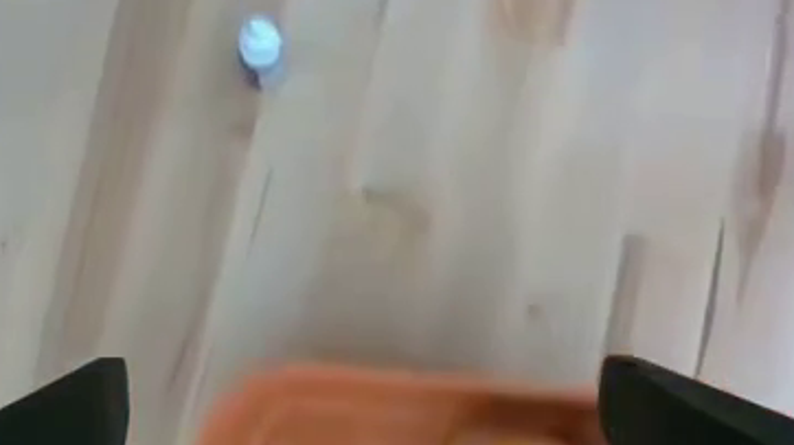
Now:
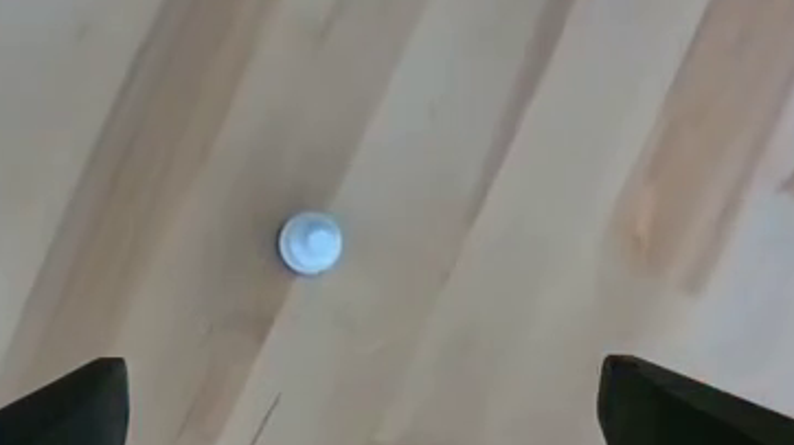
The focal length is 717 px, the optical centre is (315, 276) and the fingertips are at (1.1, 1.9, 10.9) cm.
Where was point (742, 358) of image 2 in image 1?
[609, 86]
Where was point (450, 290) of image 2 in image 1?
[377, 72]
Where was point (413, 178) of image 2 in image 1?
[333, 1]
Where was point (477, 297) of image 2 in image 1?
[398, 75]
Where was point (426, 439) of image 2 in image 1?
[385, 183]
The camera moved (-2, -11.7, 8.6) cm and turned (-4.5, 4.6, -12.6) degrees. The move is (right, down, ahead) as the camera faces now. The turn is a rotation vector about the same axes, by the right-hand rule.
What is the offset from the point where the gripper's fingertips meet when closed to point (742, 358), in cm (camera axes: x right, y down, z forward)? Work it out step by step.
In image 1: (609, 86)
Lens distortion: small
With the camera's turn undone = (609, 86) rotated by (4.5, -4.6, 12.6) degrees = (589, 94)
Shift in y = 94 - 358 = -264 px
Pixels from centre = 94 - 276 = -182 px
Depth = (focal length · move down - pixels from centre · move ahead) / shift = (717 · (-11.7) - (-182) · 8.6) / (-264) = (-8388.9 - (-1565.2)) / (-264) = -6823.7 / (-264) = 25.8 cm
Right of the camera = (x - centre x) · depth / focal length = (742 - 315) · 25.8 / 717 = 15.4 cm
Down from the camera = (y - centre y) · depth / focal length = (358 - 276) · 25.8 / 717 = 3.0 cm
Offset = (right, down, depth) - fingertips = (15.4, 3.0, 25.8) - (1.1, 1.9, 10.9) = (14.3, 1.1, 14.9) cm
Would closing now pinch that exact spot? no
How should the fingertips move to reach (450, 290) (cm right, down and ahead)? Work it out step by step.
In image 1: (377, 72)
Lens distortion: small
With the camera's turn undone = (377, 72) rotated by (4.5, -4.6, 12.6) degrees = (371, 24)
Shift in y = 24 - 290 = -266 px
Pixels from centre = 24 - 276 = -252 px
Depth = (focal length · move down - pixels from centre · move ahead) / shift = (717 · (-11.7) - (-252) · 8.6) / (-266) = (-8388.9 - (-2167.2)) / (-266) = -6221.7 / (-266) = 23.4 cm
Right of the camera = (x - centre x) · depth / focal length = (450 - 315) · 23.4 / 717 = 4.4 cm
Down from the camera = (y - centre y) · depth / focal length = (290 - 276) · 23.4 / 717 = 0.5 cm
Offset = (right, down, depth) - fingertips = (4.4, 0.5, 23.4) - (1.1, 1.9, 10.9) = (3.3, -1.4, 12.5) cm
Would closing now pinch that exact spot? no
